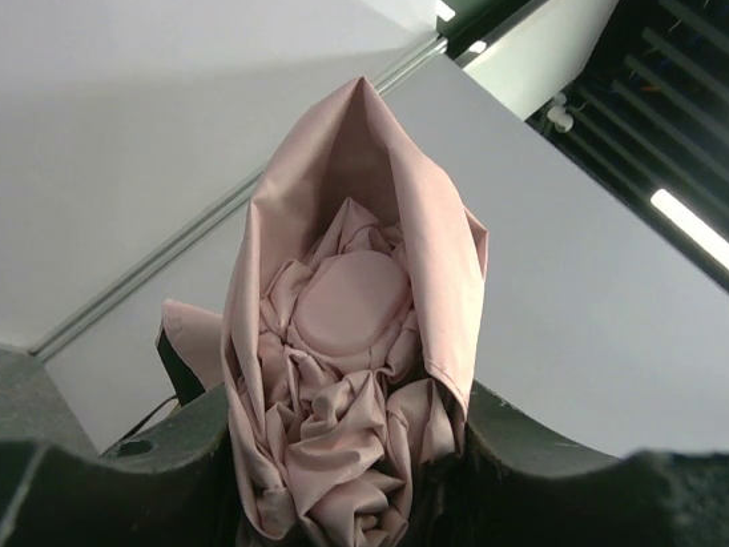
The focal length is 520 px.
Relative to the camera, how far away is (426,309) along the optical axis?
0.265 feet

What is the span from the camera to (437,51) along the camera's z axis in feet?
3.363

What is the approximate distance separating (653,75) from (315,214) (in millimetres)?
2351

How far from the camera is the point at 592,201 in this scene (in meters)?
0.915

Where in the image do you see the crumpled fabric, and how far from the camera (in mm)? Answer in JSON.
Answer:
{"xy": [353, 349], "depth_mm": 82}

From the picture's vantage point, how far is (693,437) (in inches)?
31.01

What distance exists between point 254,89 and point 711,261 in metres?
2.352

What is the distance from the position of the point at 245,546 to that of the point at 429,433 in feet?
0.119

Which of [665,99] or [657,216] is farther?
[657,216]

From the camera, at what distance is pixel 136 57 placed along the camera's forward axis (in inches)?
24.61

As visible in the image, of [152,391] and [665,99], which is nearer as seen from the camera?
[152,391]

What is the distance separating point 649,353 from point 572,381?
0.436 ft

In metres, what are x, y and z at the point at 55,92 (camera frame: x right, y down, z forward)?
(-0.349, -0.204, 0.583)

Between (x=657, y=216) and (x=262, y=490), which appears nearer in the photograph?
(x=262, y=490)

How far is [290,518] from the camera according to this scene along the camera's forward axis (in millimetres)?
72

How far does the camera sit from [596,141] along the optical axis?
247.6cm

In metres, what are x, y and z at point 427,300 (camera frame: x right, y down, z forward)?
(0.010, 0.004, 0.081)

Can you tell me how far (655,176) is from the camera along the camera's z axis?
2.350 m
